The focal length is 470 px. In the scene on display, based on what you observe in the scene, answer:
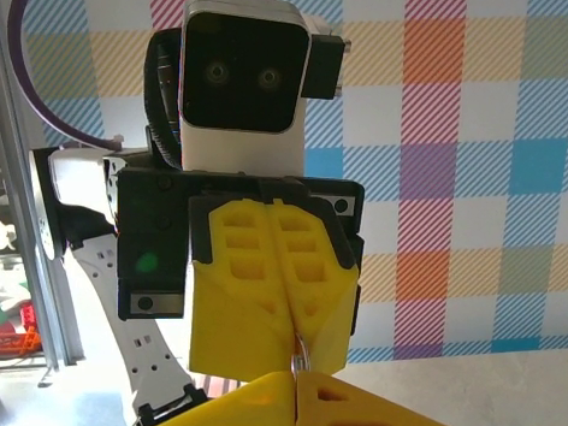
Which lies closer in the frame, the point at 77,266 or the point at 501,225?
the point at 77,266

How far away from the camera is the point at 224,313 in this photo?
123 mm

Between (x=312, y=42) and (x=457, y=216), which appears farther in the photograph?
(x=457, y=216)

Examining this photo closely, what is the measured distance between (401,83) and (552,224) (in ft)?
1.133

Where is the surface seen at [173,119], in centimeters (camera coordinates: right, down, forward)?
(-5.5, -4.6, 23.6)

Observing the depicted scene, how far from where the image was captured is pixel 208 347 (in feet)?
0.419

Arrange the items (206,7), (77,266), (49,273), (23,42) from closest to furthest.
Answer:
(206,7) < (77,266) < (23,42) < (49,273)

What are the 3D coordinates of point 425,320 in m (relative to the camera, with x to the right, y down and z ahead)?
(0.241, 0.184, 0.800)

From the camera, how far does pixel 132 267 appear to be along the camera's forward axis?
0.182m

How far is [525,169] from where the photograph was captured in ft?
2.389

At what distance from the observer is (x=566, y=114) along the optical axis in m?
0.706

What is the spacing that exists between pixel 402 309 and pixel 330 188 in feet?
2.095

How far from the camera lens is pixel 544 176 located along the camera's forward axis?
0.733 metres

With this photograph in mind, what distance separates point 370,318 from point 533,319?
0.951 feet

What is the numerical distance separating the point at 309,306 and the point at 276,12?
101mm

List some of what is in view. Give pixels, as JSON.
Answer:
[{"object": "keyring", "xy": [300, 353]}]

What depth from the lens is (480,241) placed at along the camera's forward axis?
760 mm

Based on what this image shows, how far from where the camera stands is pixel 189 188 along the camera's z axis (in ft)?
0.578
